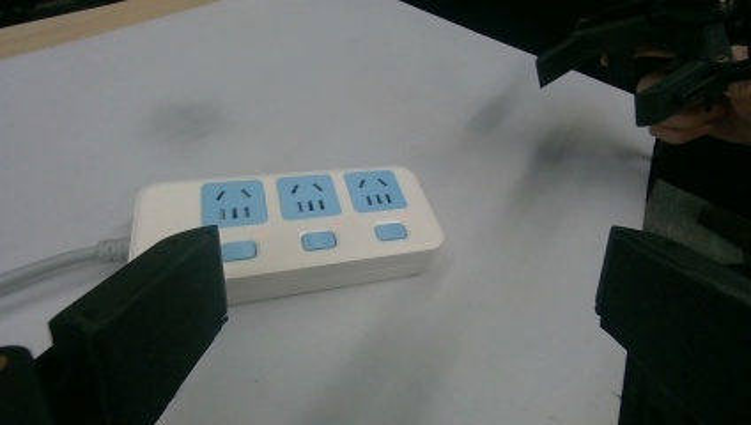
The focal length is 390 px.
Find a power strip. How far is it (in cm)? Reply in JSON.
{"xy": [325, 229], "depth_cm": 21.4}
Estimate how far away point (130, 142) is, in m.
0.275
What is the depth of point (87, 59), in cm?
33.1
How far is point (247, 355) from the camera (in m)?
0.191
